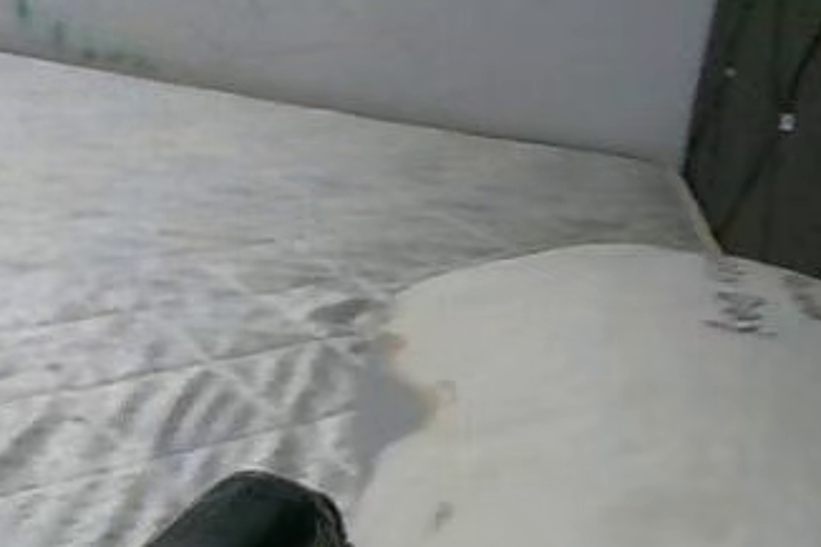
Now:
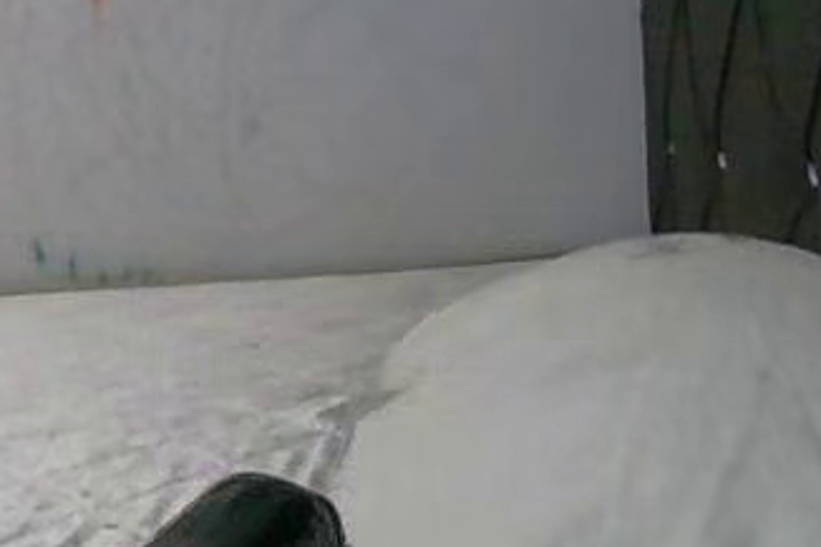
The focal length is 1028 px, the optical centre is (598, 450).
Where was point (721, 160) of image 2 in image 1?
[786, 121]
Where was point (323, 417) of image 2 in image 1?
[316, 317]
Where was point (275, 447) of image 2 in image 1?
[262, 348]
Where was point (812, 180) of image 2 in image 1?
out of view
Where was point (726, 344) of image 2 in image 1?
[815, 542]
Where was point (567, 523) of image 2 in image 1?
out of view
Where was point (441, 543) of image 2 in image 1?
out of view
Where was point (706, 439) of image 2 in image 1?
out of view
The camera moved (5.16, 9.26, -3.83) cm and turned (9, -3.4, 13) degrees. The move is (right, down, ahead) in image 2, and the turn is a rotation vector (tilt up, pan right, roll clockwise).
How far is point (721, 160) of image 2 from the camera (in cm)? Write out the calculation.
In image 1: (786, 121)
Lens distortion: small
Corrected for the turn = (786, 121) rotated by (-9, 3.4, -13) degrees = (782, 249)
Disparity in y = 249 - 160 = 89 px
Pixels from centre = 249 - 450 = -201 px
Depth = (focal length · move down - pixels from centre · move ahead) / disparity = (1028 · 9.26 - (-201) · (-3.83)) / 89 = (9519.28 - 769.83) / 89 = 8749.45 / 89 = 98.3 cm
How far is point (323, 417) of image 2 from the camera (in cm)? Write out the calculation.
In image 1: (316, 317)
Lens distortion: small
Corrected for the turn = (316, 317) rotated by (-9, 3.4, -13) degrees = (377, 537)
Disparity in y = 537 - 417 = 120 px
Pixels from centre = 537 - 450 = 87 px
Depth = (focal length · move down - pixels from centre · move ahead) / disparity = (1028 · 9.26 - 87 · (-3.83)) / 120 = (9519.28 - (-333.21)) / 120 = 9852.49 / 120 = 82.1 cm
